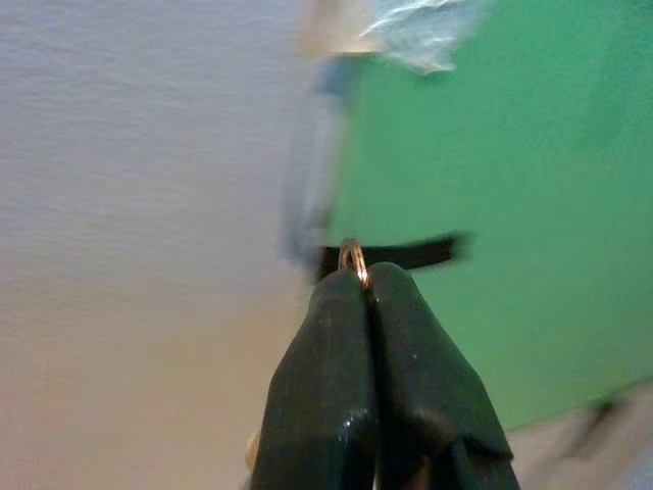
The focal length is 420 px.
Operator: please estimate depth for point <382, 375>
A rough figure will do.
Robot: 6 cm
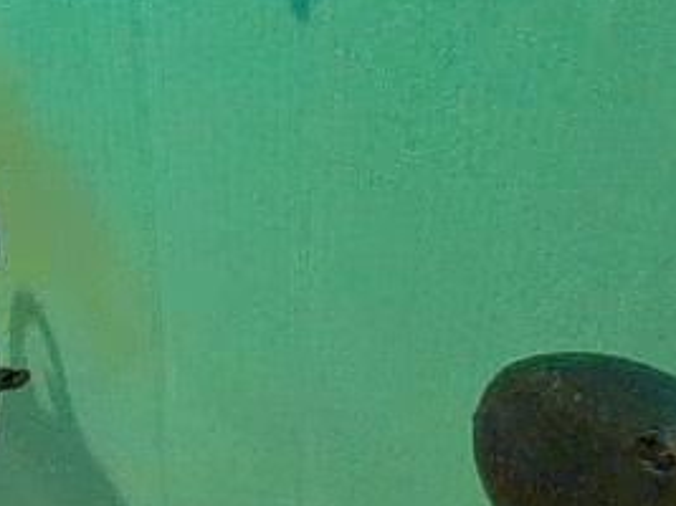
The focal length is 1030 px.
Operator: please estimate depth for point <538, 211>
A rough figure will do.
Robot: 23 cm
